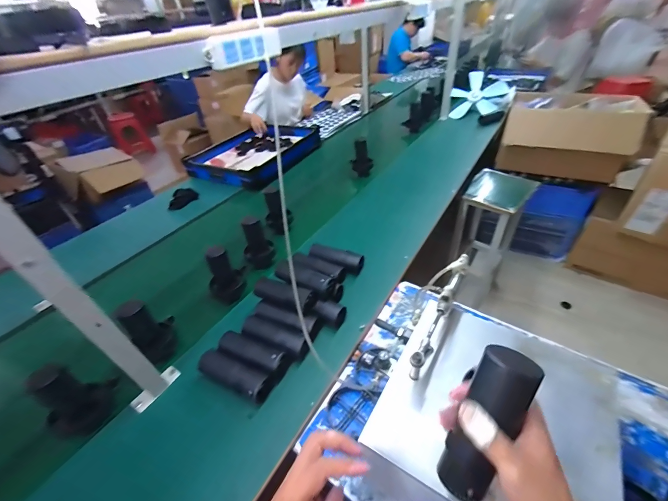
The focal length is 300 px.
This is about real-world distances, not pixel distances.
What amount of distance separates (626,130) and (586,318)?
92.3 centimetres

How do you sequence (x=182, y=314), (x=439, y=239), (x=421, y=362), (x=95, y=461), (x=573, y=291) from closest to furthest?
(x=421, y=362) < (x=95, y=461) < (x=182, y=314) < (x=439, y=239) < (x=573, y=291)

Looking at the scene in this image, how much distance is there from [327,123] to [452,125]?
807 mm

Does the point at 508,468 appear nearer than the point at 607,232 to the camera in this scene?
Yes

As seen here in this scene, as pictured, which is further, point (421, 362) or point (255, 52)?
point (255, 52)

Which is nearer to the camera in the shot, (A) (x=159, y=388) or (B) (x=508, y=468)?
(B) (x=508, y=468)

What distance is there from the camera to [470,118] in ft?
6.331

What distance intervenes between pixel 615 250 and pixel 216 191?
1954 millimetres

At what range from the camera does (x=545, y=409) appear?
1.453 ft

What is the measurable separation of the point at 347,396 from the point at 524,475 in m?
0.410

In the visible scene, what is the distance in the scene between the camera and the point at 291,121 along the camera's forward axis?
2.098 m

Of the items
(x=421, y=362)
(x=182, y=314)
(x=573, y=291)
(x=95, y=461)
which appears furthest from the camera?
(x=573, y=291)

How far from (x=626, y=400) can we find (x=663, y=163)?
130.2 cm

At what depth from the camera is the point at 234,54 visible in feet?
1.926

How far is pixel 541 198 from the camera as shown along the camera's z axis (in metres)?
1.757

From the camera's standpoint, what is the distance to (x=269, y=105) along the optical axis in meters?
2.005

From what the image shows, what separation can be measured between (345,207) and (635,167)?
5.924 ft

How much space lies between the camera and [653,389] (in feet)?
1.962

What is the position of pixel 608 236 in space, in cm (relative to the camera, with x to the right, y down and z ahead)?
(139.3, -7.1, 153.1)

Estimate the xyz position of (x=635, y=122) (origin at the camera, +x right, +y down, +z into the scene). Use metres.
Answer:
(1.375, -0.587, 1.375)

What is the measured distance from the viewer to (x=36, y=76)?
36.7cm

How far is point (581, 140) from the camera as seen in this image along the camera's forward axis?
4.964ft

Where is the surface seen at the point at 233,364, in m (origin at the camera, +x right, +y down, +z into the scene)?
(-0.215, 0.244, 0.644)
